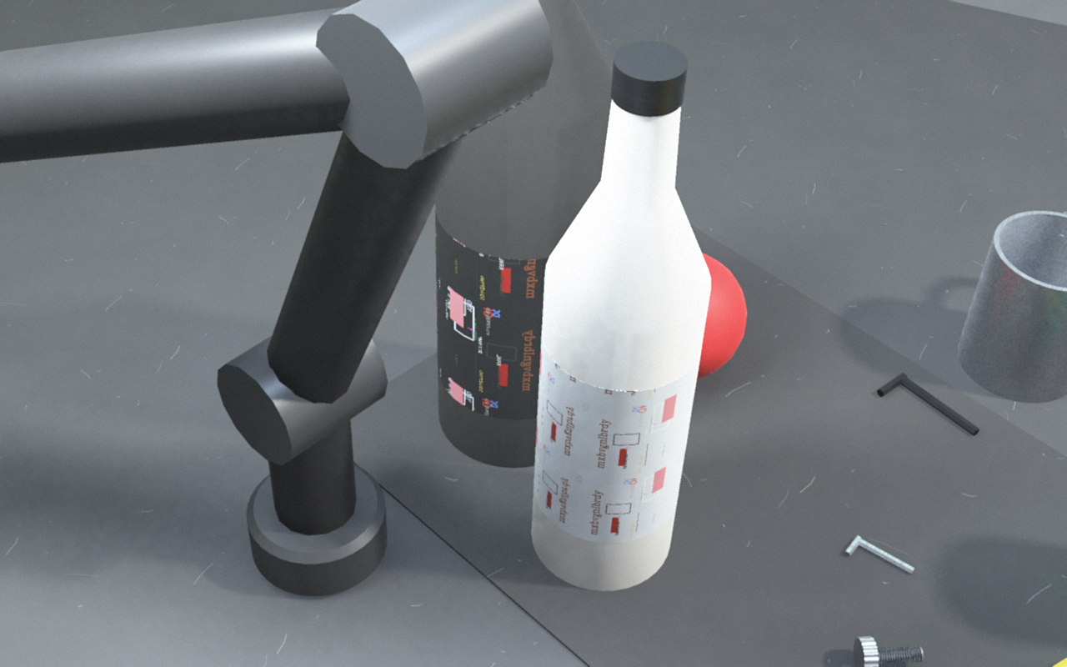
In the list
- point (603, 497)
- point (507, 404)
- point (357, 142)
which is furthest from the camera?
point (507, 404)

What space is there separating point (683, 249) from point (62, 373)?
42.5 cm

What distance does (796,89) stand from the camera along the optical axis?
3.651ft

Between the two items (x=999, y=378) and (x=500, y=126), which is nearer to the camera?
(x=500, y=126)

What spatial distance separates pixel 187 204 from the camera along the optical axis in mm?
982

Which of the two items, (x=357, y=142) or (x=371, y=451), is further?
(x=371, y=451)

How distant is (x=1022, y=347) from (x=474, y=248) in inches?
13.68

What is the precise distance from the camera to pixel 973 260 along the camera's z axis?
96.7 cm

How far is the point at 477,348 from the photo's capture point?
29.76 inches

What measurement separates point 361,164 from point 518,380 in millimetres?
273

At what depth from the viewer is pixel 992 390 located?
87.3 centimetres

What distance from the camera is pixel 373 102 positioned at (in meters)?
0.471

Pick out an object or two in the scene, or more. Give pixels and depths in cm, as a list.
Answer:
- mug (1021, 312): 82.8 cm
- hex key (877, 553): 77.4 cm

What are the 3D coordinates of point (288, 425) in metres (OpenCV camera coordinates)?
(-0.111, 0.042, 0.650)

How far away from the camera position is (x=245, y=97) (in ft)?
1.614

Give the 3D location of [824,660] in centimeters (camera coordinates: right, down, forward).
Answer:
(14.8, 16.6, 72.6)

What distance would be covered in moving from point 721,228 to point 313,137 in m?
0.306

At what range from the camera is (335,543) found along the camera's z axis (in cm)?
72.8
